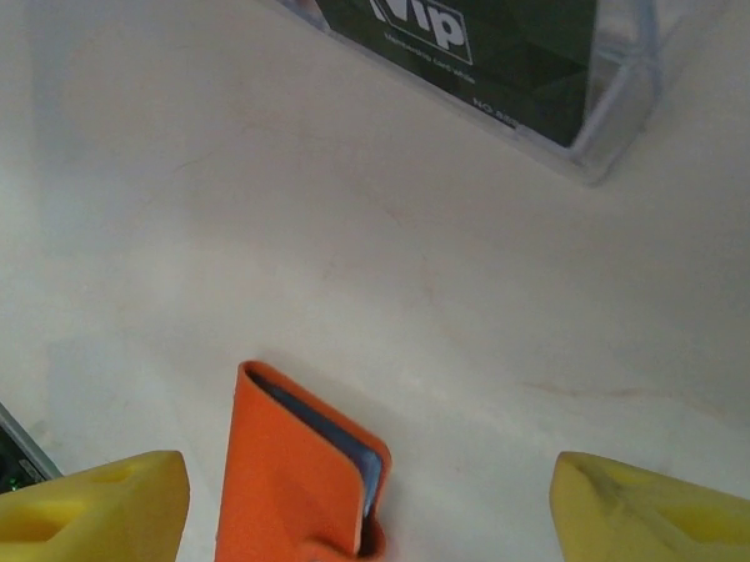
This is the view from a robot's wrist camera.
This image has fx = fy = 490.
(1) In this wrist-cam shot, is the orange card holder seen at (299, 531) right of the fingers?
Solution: no
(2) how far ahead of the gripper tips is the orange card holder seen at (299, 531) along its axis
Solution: 5.1 cm
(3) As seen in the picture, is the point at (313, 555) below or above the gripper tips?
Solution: below
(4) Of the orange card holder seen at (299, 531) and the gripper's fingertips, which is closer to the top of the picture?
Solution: the gripper's fingertips
